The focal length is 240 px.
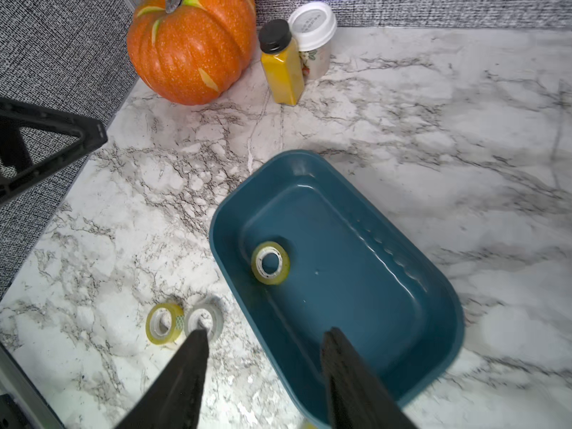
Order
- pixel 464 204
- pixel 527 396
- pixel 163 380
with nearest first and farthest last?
pixel 163 380, pixel 527 396, pixel 464 204

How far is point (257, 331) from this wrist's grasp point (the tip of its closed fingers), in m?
0.151

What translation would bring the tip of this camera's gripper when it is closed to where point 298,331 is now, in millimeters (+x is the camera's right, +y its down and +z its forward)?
(21, 79, 190)

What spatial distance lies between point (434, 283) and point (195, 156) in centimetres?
38.2

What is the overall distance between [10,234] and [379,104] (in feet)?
2.275

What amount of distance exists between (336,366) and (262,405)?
0.799 feet

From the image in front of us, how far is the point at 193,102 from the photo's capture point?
0.406 metres

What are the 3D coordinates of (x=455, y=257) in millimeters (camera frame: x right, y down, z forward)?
(185, 44, 283)

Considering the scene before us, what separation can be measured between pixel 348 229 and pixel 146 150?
0.403 metres

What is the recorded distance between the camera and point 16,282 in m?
0.416

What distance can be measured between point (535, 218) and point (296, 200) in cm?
25.9

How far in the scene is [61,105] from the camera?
447 mm

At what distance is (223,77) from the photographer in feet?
1.221

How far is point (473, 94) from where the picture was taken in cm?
34.4

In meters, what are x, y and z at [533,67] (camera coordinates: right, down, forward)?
(0.320, -0.178, 0.338)

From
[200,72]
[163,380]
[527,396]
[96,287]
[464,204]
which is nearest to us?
[163,380]

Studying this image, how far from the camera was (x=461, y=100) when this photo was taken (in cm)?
34.4

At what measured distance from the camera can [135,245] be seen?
1.257 ft

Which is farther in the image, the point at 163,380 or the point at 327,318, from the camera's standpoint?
the point at 327,318

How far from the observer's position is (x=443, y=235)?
29.3cm

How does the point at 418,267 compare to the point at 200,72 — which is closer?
the point at 418,267

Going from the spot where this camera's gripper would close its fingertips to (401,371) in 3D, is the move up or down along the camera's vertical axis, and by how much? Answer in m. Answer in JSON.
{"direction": "down", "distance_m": 0.089}

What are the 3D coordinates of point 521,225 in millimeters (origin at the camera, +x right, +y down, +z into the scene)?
(250, 11, 281)

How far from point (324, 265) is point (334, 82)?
28.0cm

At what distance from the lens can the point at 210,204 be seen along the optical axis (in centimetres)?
37.6

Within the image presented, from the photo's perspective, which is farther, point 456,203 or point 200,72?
point 200,72

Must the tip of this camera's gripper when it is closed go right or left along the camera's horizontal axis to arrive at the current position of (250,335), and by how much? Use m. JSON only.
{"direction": "left", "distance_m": 0.038}
